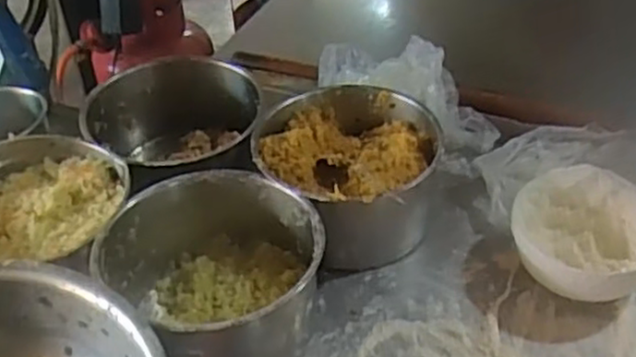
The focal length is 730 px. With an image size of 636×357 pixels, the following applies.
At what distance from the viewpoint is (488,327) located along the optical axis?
0.750m

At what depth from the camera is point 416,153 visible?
83.9 cm

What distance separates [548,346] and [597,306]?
3.13 inches

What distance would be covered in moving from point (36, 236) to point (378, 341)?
0.363m

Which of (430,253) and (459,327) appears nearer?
(459,327)

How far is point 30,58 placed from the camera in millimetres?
1120

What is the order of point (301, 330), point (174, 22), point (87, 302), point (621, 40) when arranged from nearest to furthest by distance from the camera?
point (87, 302) → point (301, 330) → point (174, 22) → point (621, 40)

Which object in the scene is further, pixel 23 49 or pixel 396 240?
pixel 23 49

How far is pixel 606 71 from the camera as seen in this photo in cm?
239.9

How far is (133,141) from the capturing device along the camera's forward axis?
0.975 metres

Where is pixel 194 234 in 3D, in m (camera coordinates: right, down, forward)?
(-0.135, 0.062, 0.806)

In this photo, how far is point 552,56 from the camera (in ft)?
8.157

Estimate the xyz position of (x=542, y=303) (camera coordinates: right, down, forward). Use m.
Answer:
(0.243, 0.135, 0.778)

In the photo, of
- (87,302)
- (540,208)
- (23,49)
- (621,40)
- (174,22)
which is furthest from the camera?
(621,40)

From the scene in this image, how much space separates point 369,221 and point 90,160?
32.0cm

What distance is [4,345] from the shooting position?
0.696 m

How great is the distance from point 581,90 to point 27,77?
1.903m

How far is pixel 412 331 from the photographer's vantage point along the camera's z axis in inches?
29.66

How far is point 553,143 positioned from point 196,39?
108.4 centimetres

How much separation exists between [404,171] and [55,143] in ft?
1.301

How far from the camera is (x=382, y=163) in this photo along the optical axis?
821 mm

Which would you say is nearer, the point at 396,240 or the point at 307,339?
the point at 307,339

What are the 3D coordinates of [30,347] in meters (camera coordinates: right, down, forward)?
(-0.268, 0.158, 0.695)
